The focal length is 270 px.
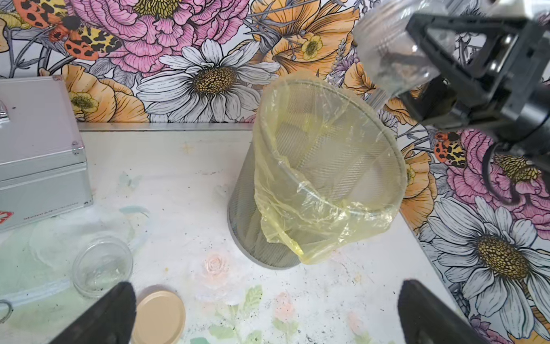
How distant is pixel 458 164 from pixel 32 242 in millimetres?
945

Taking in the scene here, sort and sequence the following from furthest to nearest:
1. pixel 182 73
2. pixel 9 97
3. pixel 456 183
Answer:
pixel 456 183
pixel 182 73
pixel 9 97

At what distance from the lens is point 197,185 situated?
0.610 m

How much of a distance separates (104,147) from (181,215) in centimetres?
21.8

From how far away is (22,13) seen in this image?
39.6 centimetres

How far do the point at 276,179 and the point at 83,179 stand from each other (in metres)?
0.323

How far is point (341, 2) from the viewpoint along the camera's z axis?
23.36 inches

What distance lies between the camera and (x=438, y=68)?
0.700 feet

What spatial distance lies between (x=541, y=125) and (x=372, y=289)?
50.0 cm

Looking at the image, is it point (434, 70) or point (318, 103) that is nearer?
point (434, 70)

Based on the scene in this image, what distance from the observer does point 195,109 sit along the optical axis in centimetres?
68.6

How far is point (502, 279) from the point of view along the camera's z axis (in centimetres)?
68.9

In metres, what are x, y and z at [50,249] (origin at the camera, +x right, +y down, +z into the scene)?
(-0.362, 0.115, 0.446)

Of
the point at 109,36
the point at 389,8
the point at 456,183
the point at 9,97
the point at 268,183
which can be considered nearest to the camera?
the point at 389,8

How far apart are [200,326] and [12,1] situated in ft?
1.817

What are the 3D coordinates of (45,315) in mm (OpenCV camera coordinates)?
(-329, 190, 404)

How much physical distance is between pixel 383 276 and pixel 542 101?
0.531 m

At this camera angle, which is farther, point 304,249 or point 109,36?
point 109,36

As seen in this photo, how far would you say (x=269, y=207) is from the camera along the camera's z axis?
14.48 inches

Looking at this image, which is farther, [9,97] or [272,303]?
[272,303]

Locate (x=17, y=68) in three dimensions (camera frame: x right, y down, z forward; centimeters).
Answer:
(-45.9, -17.3, 46.2)

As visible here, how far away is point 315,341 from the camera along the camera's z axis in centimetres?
53.3

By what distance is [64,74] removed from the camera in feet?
1.642
